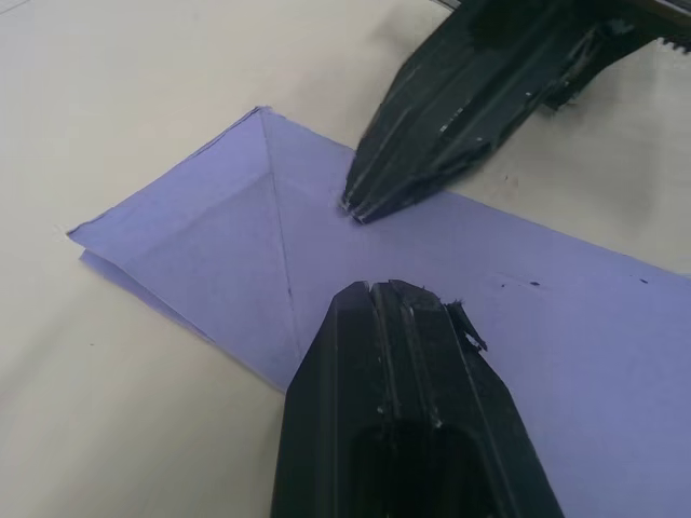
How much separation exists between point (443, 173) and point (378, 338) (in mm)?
56

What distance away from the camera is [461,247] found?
10.5 cm

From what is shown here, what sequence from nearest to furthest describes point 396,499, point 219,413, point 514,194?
point 396,499 < point 219,413 < point 514,194

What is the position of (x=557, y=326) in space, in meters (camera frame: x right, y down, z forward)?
(0.048, 0.016, 0.096)

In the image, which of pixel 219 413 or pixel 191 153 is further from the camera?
pixel 191 153

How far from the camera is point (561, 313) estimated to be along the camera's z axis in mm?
98

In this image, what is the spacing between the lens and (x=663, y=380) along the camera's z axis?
91mm

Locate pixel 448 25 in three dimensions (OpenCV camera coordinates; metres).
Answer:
(0.026, -0.058, 0.105)

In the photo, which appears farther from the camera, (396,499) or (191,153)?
(191,153)

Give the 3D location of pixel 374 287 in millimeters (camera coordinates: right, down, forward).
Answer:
(5, 6, 80)

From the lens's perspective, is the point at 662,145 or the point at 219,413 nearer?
the point at 219,413

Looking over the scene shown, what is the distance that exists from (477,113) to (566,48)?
2.6 cm

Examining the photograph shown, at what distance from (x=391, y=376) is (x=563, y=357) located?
0.051 metres

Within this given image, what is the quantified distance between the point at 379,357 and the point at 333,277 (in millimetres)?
38

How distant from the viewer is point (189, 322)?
0.096 meters

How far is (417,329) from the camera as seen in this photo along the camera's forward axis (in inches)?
2.66

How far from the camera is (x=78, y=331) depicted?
0.097 metres

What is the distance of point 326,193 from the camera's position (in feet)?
0.371

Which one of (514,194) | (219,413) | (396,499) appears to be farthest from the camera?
(514,194)

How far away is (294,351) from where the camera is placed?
0.089 m

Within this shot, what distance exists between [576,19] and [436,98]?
0.036 meters

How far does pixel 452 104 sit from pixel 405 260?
3.8cm

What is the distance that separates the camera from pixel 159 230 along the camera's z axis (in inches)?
4.08
